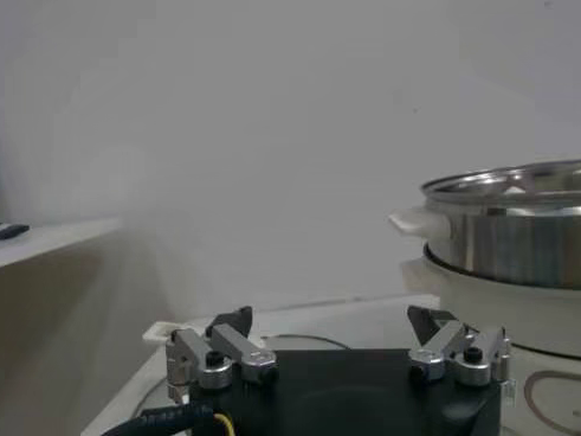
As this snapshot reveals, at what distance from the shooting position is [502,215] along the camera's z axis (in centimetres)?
29.6

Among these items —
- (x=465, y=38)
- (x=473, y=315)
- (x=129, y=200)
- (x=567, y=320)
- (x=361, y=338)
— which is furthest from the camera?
(x=129, y=200)

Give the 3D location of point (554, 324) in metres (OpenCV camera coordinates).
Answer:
(0.208, 0.083, 0.293)

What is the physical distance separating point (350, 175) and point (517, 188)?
0.928 feet

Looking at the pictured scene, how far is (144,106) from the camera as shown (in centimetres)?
69.3

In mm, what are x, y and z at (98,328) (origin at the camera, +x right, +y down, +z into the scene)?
(-373, 215, 772)

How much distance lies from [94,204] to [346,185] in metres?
0.462

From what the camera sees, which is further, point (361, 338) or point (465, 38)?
point (465, 38)

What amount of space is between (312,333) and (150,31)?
57.1cm

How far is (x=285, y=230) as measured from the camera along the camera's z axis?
0.717m

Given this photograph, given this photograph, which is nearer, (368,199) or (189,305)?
(368,199)

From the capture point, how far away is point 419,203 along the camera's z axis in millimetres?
692

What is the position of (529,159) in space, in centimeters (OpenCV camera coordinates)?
(42.6, -10.4, 66.7)

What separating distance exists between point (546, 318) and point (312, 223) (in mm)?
452

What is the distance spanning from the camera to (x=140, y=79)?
27.00 inches

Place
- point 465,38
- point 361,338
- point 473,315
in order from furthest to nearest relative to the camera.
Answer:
point 465,38, point 361,338, point 473,315

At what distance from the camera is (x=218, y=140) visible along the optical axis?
0.696 m

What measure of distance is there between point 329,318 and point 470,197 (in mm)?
404

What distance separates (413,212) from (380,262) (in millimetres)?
336

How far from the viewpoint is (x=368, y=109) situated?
0.671 meters

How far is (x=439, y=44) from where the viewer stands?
2.118 feet

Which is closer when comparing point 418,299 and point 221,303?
point 418,299

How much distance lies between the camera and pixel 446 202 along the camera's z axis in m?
0.340
